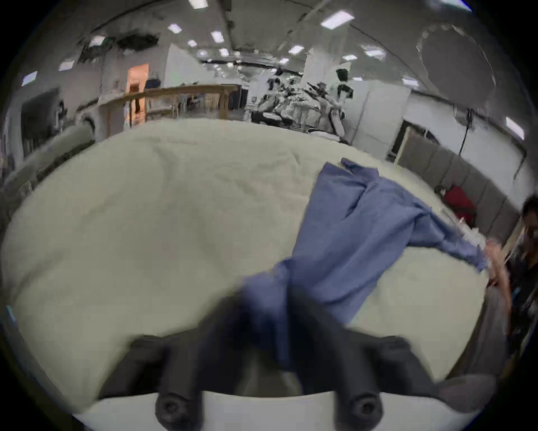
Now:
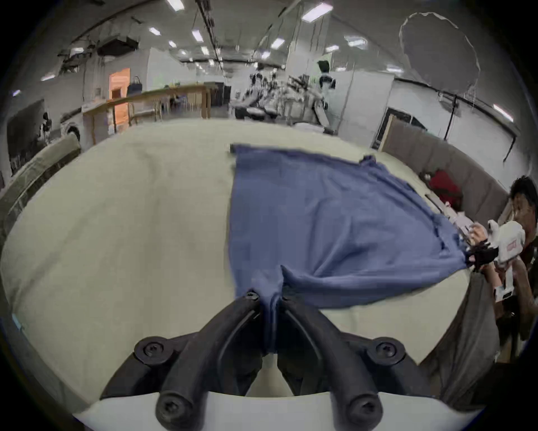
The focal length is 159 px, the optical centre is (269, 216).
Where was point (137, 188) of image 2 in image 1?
[148, 186]
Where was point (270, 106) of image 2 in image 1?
[286, 112]
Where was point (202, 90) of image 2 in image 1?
[220, 92]
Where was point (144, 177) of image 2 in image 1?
[157, 174]
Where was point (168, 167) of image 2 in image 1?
[184, 166]
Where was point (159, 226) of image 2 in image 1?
[170, 233]
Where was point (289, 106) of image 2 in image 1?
[305, 113]
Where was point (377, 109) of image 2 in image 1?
[392, 121]
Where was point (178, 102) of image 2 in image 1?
[195, 101]
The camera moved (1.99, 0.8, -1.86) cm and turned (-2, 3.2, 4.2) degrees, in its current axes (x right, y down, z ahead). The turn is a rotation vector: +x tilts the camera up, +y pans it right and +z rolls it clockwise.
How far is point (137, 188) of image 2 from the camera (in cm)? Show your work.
Match in image 1: (148, 186)
Lens distortion: too large to triangulate
Estimated depth ≈ 20.6 cm
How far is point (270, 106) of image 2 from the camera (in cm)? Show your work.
Match in image 1: (286, 112)
Lens distortion: too large to triangulate
Estimated depth ≈ 408.9 cm
